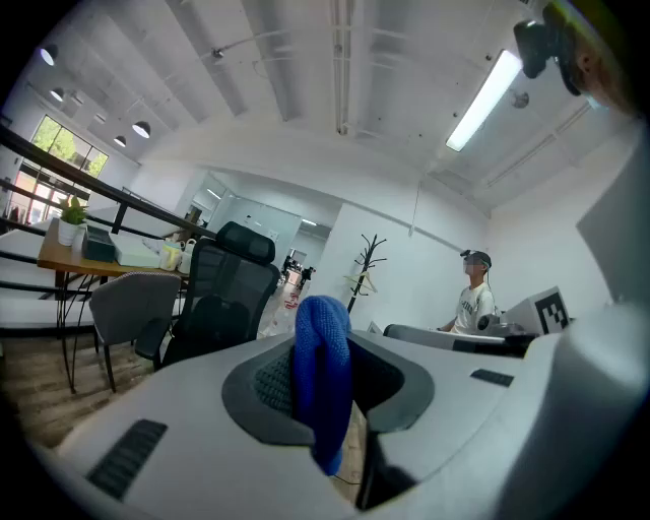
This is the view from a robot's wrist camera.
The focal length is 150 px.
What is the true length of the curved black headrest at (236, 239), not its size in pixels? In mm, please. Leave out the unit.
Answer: 346
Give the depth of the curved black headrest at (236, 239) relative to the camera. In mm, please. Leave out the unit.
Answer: 809
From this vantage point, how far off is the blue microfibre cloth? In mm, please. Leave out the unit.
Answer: 81
